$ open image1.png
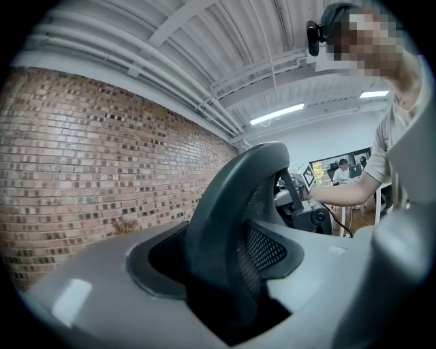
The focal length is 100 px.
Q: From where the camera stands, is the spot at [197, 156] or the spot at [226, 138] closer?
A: The spot at [197, 156]
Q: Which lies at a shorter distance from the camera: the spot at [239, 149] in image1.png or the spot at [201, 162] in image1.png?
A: The spot at [201, 162] in image1.png
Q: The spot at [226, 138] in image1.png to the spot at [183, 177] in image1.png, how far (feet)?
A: 7 ft
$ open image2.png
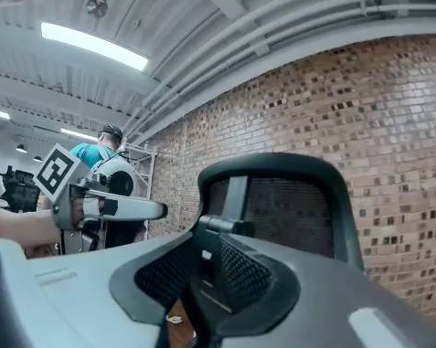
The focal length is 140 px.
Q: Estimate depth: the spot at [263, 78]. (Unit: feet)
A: 4 ft
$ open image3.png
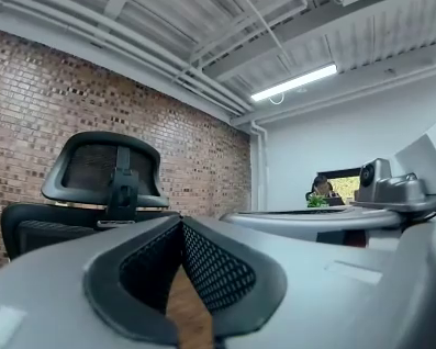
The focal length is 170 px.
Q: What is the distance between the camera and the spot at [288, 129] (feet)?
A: 11 ft
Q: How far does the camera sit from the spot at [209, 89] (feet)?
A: 7 ft
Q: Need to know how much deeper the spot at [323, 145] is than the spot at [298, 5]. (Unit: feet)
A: 6 ft
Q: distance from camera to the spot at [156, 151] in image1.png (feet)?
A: 4 ft
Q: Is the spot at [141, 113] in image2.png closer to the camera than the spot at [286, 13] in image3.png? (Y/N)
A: N
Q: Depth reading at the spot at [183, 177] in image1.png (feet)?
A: 5 ft
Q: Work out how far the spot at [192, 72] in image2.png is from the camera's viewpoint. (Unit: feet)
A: 4 ft
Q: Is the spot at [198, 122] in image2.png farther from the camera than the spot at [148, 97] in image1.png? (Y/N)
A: Y
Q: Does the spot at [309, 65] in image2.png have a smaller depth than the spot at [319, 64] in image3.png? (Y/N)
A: Y
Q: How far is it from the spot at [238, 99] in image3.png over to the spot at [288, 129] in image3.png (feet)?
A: 4 ft
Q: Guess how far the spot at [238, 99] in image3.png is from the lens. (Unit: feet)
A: 9 ft
